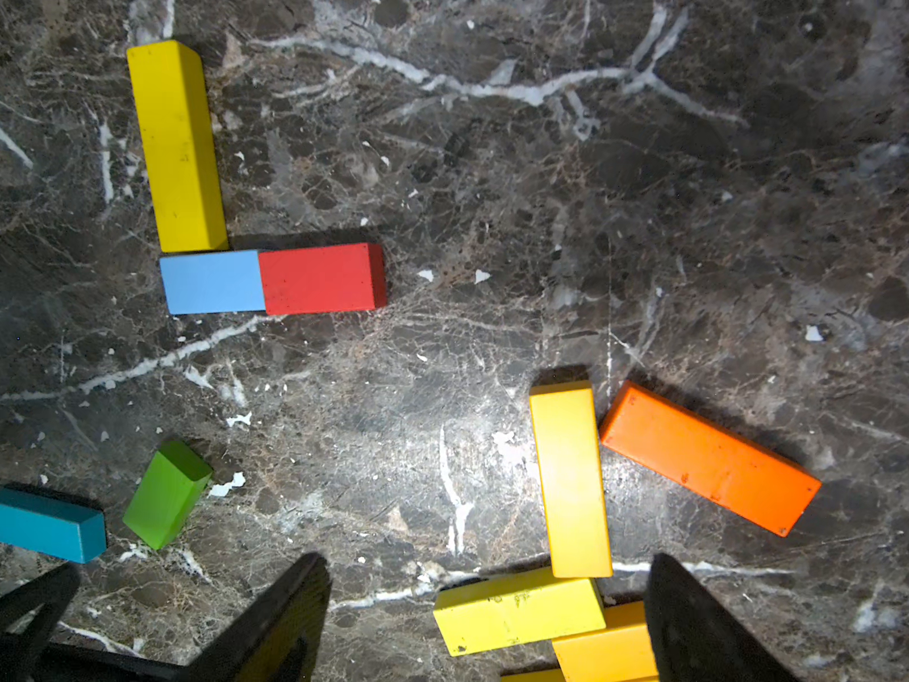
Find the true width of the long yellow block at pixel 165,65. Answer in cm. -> About 3.3 centimetres across.
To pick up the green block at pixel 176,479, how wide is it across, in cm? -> It's about 3.3 centimetres across.
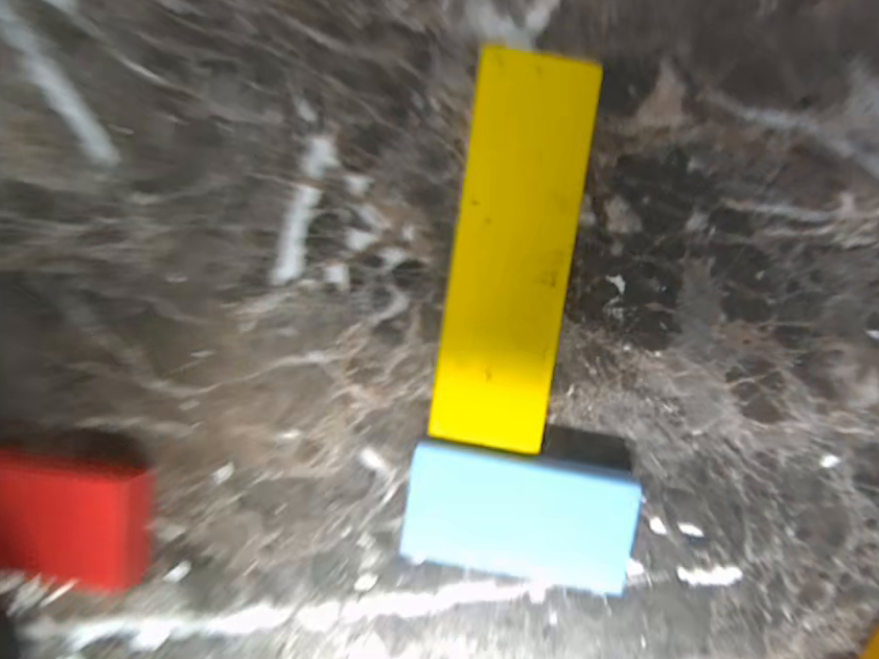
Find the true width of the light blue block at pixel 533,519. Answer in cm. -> About 2.9 centimetres across.
